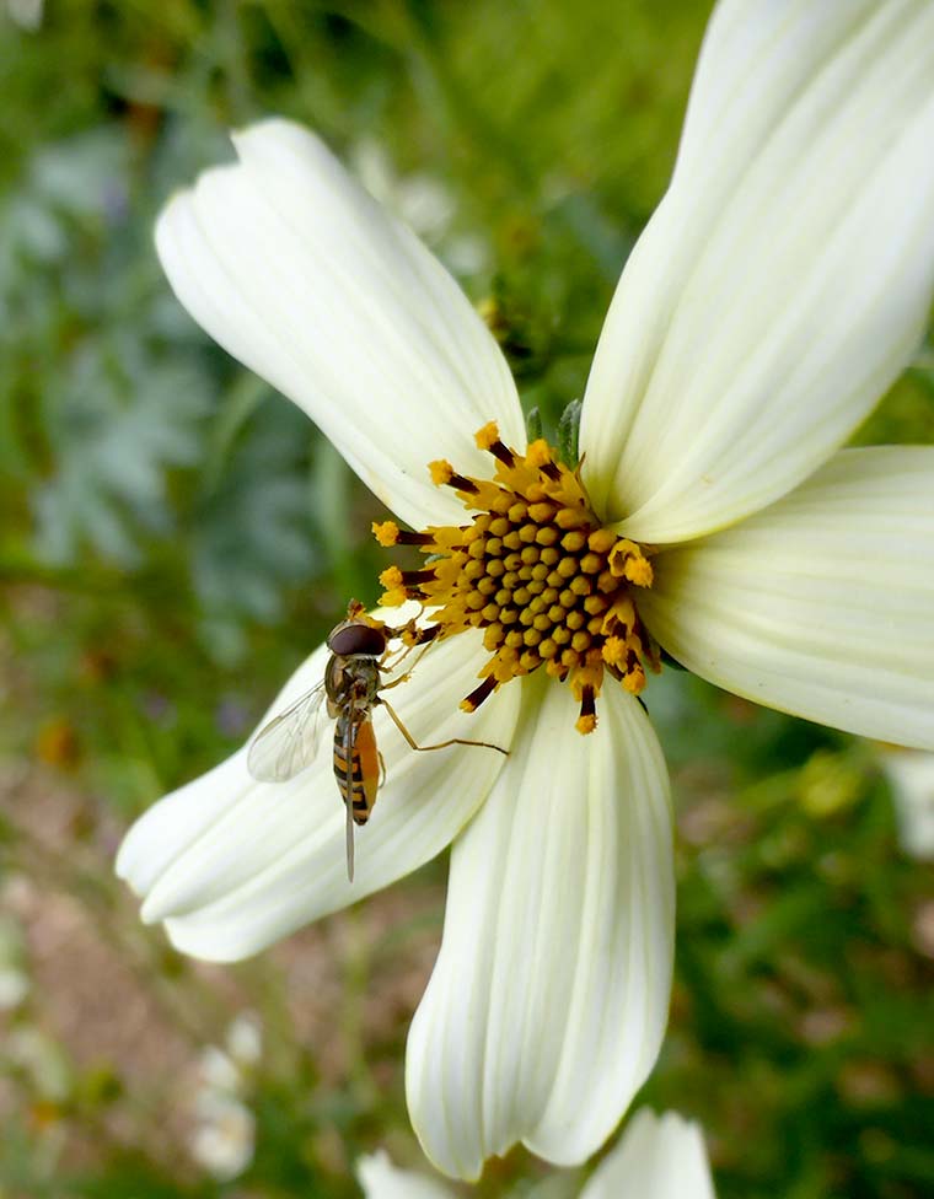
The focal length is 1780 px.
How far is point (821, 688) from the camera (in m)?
0.074
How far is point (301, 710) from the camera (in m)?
0.088
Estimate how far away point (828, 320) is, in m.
0.070
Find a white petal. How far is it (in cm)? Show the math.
Location: (549, 945)
Edges: (472, 1177), (608, 687)
Apparent size = sqrt((608 - 472)**2 + (1177 - 687)**2) = 509 px
Real size ~ 2.3 cm
Distance from the camera = focal length * real size / apparent size = 1780 * 2.3 / 509 = 8.0 cm
